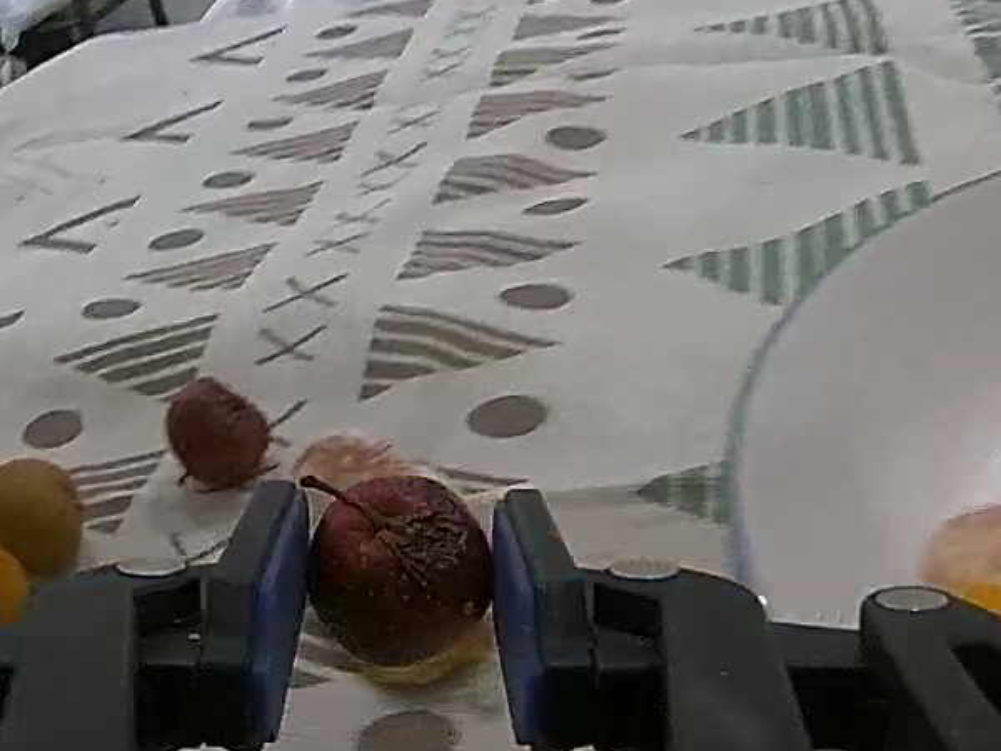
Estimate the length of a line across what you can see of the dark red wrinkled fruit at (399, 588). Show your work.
True span ≈ 2.1 cm
Opposite edges: (393, 673), (409, 474)
Span in pixels = √((409 - 393)² + (673 - 474)²) = 200 px
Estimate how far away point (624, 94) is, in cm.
42.0
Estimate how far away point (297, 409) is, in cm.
30.7
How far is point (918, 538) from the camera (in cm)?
20.7
